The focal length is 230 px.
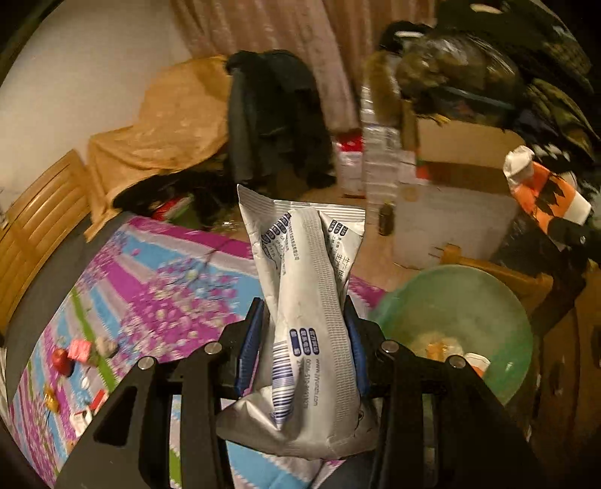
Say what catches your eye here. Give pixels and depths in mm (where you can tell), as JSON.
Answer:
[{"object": "green bin", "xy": [499, 301]}, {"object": "silver snack wrapper", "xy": [307, 297], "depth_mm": 90}]

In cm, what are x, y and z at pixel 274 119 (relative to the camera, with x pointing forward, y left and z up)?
(104.1, 14.8, 65.8)

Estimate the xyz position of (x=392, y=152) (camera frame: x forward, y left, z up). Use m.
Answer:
(0.926, -0.405, 0.432)

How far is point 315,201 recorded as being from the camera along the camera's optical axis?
1531 mm

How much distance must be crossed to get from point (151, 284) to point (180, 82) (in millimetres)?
1530

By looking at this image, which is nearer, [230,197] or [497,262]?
[497,262]

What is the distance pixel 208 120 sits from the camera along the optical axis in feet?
3.903

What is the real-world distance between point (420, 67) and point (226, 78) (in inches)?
53.38

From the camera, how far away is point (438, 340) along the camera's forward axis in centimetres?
35.5

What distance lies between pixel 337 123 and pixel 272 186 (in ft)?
1.932

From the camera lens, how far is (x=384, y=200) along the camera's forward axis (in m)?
1.113

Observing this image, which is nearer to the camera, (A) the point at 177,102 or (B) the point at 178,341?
(B) the point at 178,341

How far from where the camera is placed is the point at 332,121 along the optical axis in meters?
1.131

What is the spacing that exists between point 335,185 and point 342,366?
1.647 metres

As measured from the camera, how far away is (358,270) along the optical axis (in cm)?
104.7

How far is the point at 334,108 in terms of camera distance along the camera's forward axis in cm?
107.8

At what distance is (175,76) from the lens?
116.3 cm

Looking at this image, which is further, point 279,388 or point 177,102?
point 177,102
